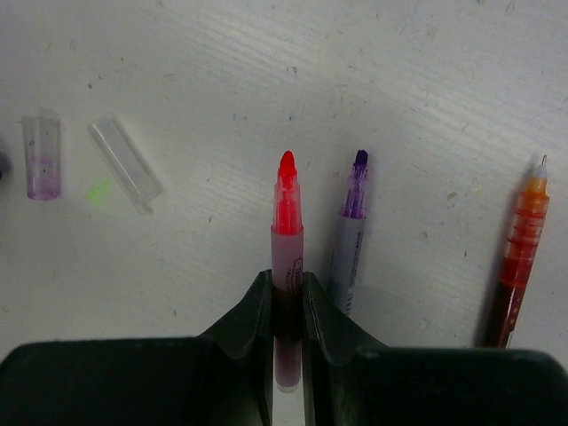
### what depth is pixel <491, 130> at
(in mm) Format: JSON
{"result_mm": 124}

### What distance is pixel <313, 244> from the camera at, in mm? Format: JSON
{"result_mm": 149}

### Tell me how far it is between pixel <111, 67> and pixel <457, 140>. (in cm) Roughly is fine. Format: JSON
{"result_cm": 15}

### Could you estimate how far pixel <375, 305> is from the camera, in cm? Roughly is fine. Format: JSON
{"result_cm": 15}

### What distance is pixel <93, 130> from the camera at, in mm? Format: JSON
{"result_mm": 160}

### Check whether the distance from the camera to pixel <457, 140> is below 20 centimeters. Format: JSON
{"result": true}

